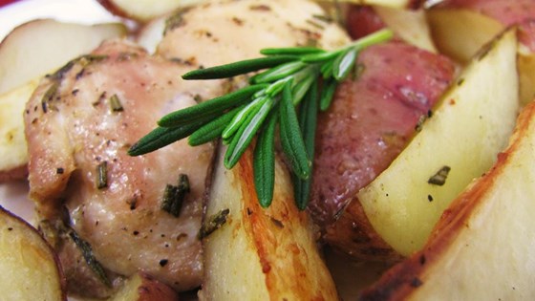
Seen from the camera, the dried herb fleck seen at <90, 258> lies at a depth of 18.3cm.
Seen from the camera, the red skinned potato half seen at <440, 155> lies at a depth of 18.0cm.
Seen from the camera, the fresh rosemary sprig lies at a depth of 18.2cm.
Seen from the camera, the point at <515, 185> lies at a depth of 16.2cm.
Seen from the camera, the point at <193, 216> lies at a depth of 18.3cm.
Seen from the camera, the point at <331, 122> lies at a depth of 19.4cm.
